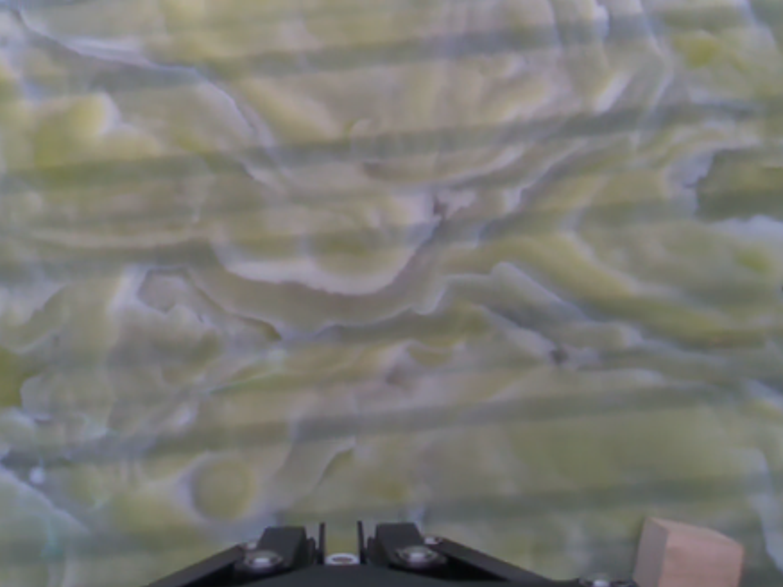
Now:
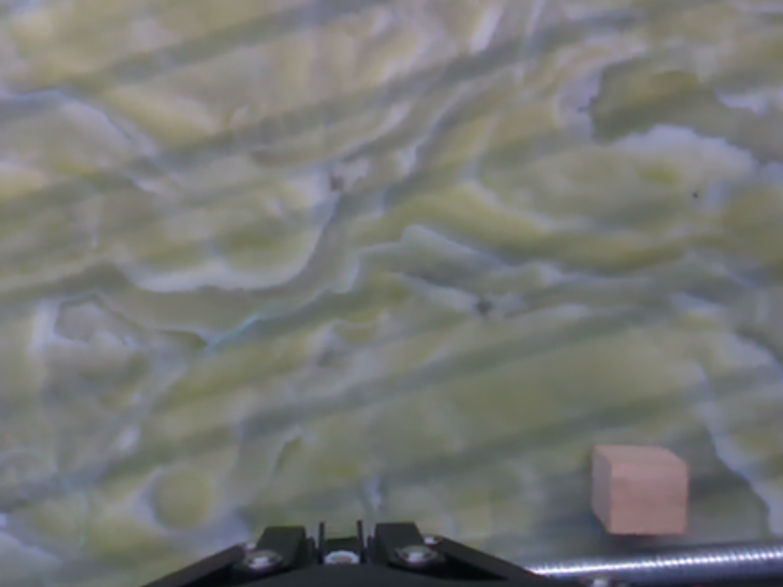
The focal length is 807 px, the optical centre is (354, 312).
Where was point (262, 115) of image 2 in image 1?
[382, 130]
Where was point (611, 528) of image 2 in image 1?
out of view
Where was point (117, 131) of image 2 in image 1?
[241, 118]
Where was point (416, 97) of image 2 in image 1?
[532, 142]
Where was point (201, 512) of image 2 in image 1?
[239, 506]
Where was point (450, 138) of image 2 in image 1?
[558, 187]
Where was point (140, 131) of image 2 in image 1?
[263, 123]
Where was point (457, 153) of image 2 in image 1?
[562, 202]
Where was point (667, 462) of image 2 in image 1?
[724, 542]
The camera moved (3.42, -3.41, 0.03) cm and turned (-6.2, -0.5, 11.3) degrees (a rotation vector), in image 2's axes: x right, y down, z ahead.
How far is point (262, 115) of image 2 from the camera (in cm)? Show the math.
Same point in image 1: (382, 130)
Lens distortion: small
With the camera's turn undone = (382, 130) rotated by (6.2, 0.5, -11.3) degrees = (344, 33)
Disparity in x = 344 - 262 = 82 px
Pixels from centre = 344 - 354 = -10 px
Depth = (focal length × move right - pixels from centre × move ahead) / disparity = (807 × 3.42 - (-10) × 0.03) / 82 = (2759.94 - (-0.3)) / 82 = 2760.24 / 82 = 33.7 cm
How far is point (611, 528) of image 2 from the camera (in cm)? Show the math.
Same point in image 1: out of view, so can't triangulate
Estimated depth ≈ 32.0 cm
